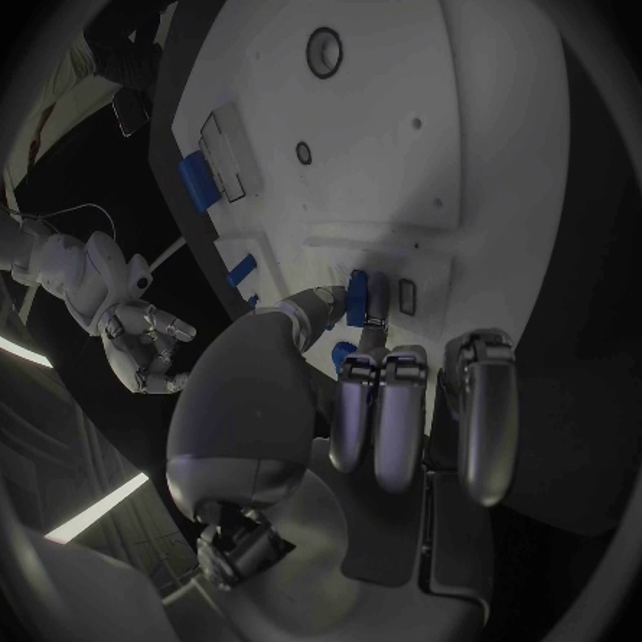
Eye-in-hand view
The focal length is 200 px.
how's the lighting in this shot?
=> pretty dim, with dark edges
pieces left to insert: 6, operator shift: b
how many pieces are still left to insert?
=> 6 pieces
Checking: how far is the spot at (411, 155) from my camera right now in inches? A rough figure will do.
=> roughly 3 inches
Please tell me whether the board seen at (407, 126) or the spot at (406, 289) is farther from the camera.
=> the spot at (406, 289)
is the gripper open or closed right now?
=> closed on a blue piece
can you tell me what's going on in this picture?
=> a robot hand is pinching a small blue piece over a white board with holes and slots in it, with another robot hand off to the left.
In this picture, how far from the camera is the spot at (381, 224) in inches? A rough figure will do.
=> roughly 4 inches
